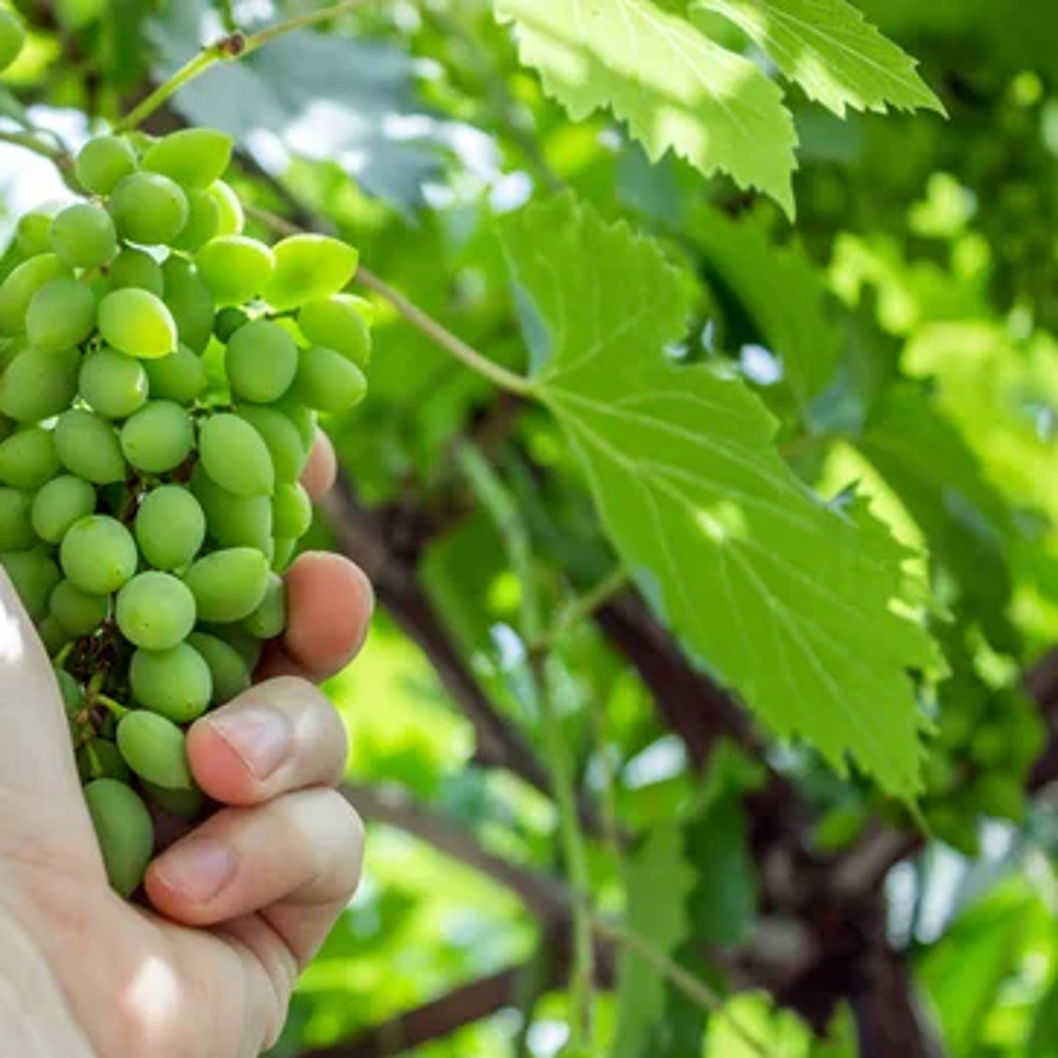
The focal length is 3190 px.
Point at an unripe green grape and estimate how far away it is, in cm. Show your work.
Position in the image: (120, 832)
Opposite edges: (109, 782), (132, 893)
Apparent size = √((132 - 109)² + (893 - 782)²) = 113 px
Physical size ≈ 1.6 cm
Distance = focal length · physical size / apparent size = 3190 · 1.6 / 113 = 45.2 cm
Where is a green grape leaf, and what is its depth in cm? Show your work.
Position in the image: (718, 502)
Opposite edges: (520, 217), (916, 788)
Apparent size = √((916 - 520)² + (788 - 217)²) = 695 px
Physical size ≈ 12.9 cm
Distance = focal length · physical size / apparent size = 3190 · 12.9 / 695 = 59.2 cm
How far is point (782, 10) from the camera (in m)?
0.48
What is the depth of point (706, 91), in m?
0.51
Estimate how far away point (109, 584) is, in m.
0.46
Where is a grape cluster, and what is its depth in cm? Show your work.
Position in the image: (153, 456)
Opposite edges: (123, 893), (187, 129)
Apparent size = √((187 - 123)² + (893 - 129)²) = 767 px
Physical size ≈ 11.4 cm
Distance = focal length · physical size / apparent size = 3190 · 11.4 / 767 = 47.4 cm
